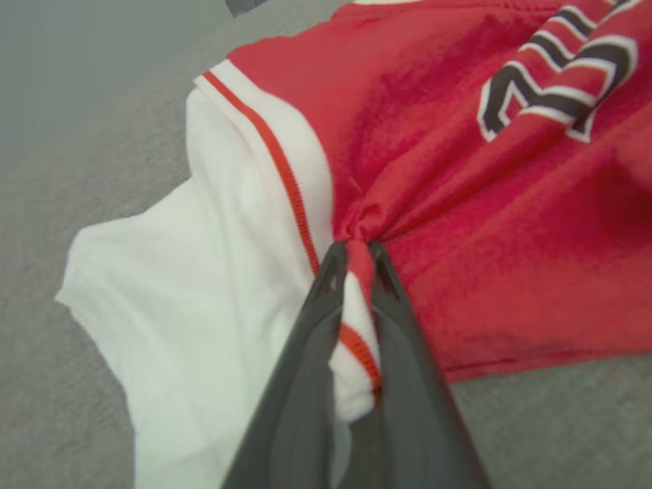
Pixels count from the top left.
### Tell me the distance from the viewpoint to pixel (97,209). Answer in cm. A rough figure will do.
15 cm

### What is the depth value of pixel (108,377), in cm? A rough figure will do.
11 cm

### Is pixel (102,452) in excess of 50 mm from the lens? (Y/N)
Y

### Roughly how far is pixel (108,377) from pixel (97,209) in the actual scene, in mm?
80 mm

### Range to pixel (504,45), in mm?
122 mm

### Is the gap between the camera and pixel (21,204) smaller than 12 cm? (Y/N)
N

